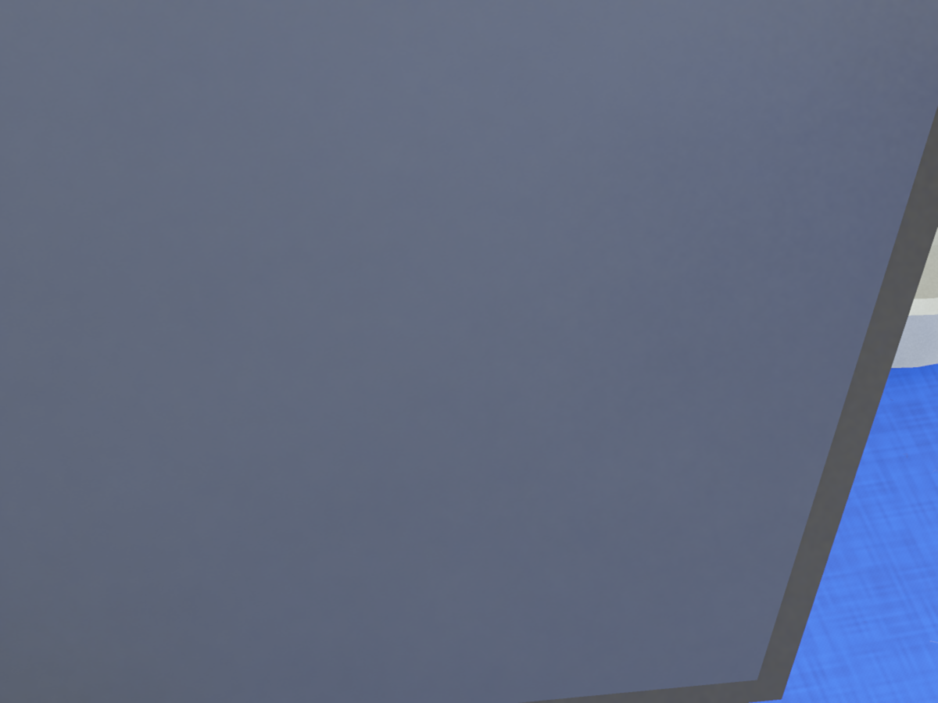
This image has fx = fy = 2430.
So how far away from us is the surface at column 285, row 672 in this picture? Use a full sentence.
In this image, the depth of the surface at column 285, row 672 is roughly 59.0 centimetres.
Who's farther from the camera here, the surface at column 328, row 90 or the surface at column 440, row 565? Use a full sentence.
Checking the surface at column 328, row 90 against the surface at column 440, row 565, the farther from the camera turns out to be the surface at column 440, row 565.
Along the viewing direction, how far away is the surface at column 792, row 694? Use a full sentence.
The estimated depth of the surface at column 792, row 694 from the camera is 76.5 centimetres.
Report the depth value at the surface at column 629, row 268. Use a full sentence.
The distance between the lens and the surface at column 629, row 268 is 50.6 centimetres.
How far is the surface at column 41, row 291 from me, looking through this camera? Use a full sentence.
Seen from the camera, the surface at column 41, row 291 lies at a depth of 48.0 centimetres.
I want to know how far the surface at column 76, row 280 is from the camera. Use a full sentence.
The camera sees the surface at column 76, row 280 at a depth of 47.9 centimetres.
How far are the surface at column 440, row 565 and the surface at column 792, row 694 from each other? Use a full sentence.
From the surface at column 440, row 565 to the surface at column 792, row 694 it is 23.1 centimetres.
